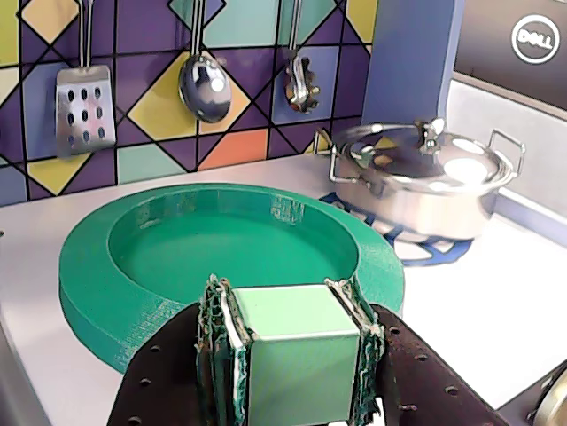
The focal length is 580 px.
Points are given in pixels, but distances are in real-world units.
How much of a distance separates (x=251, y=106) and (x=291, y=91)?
0.030 meters

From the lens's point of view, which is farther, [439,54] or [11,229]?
[439,54]

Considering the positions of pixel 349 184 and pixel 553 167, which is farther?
pixel 553 167

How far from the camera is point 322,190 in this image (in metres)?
0.386

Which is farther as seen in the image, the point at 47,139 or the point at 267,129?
the point at 267,129

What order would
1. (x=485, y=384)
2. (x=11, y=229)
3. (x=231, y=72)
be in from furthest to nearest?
(x=231, y=72) → (x=11, y=229) → (x=485, y=384)

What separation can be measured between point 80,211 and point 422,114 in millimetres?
236

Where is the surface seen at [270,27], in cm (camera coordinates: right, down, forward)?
(-2.2, -12.0, 37.8)

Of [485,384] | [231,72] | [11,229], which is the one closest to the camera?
[485,384]

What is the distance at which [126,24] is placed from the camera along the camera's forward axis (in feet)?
1.053

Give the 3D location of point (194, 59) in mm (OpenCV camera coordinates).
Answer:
(-64, -88, 336)

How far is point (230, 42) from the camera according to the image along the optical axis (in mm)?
365

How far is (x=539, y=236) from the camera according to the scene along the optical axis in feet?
1.131

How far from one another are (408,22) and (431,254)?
17.9 centimetres

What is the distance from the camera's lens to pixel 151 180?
37.4 centimetres

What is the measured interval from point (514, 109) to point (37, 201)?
345 mm

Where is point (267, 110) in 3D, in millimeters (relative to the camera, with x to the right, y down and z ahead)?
(-25, -70, 406)

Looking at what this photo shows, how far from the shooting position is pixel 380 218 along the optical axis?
32.0 centimetres

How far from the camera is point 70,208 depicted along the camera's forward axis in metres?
0.331

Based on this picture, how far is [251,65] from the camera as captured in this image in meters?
0.382

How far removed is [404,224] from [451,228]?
25 millimetres

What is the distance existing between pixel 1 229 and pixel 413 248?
22.3 cm

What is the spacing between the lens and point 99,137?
318mm
